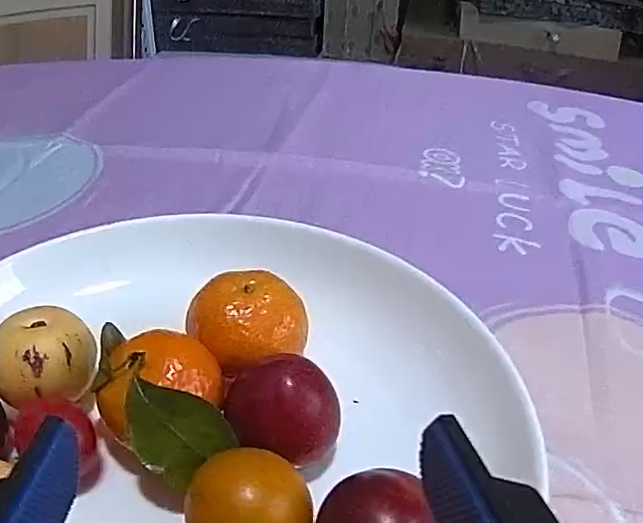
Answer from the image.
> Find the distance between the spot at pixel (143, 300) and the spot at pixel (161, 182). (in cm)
Somewhere around 14.6 cm.
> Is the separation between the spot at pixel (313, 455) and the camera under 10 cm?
no
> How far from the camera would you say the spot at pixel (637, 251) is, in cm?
The camera is 35.1 cm from the spot at pixel (637, 251).
